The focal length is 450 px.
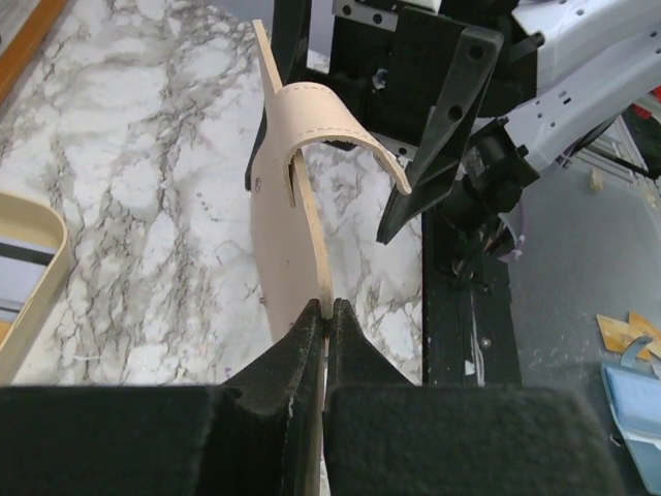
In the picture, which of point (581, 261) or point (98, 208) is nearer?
point (98, 208)

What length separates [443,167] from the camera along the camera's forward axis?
0.28 meters

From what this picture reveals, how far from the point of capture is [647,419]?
0.53 m

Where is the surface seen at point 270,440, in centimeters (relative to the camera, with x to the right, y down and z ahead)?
(-0.6, 2.0, 4.7)

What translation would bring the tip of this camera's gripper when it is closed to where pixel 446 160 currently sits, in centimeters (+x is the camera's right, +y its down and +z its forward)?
(7.3, -7.5, 12.8)

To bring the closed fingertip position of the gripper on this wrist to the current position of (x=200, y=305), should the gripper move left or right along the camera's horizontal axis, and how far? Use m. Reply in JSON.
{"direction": "left", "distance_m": 0.120}

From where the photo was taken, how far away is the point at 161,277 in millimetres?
421

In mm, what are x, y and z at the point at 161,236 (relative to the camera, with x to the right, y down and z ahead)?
(-165, -12, 445)

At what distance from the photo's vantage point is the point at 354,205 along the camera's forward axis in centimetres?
57.0

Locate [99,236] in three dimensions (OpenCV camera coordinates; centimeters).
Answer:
(-21.3, -1.1, 42.2)

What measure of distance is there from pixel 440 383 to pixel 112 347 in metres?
0.31

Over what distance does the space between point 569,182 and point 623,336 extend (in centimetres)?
31.4

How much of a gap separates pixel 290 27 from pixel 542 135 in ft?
1.06

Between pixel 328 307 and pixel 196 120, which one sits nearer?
pixel 328 307

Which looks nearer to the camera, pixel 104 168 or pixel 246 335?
pixel 246 335

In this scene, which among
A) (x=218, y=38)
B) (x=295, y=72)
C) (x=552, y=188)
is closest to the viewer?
(x=295, y=72)

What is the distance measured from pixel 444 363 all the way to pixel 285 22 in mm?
368

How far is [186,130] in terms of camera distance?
53.5 centimetres

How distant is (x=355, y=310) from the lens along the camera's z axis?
0.48 metres

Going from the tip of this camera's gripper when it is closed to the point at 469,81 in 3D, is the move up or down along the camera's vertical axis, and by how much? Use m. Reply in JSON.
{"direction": "up", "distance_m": 0.112}

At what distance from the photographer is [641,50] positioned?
419 mm

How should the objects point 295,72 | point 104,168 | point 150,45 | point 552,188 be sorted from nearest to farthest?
point 295,72 < point 104,168 < point 150,45 < point 552,188

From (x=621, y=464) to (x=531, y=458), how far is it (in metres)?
0.60

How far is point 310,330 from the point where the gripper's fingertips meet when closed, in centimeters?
3.8

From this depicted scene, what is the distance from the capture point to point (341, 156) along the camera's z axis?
24.11 inches

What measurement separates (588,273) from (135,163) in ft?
2.12

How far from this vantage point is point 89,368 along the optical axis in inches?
14.05
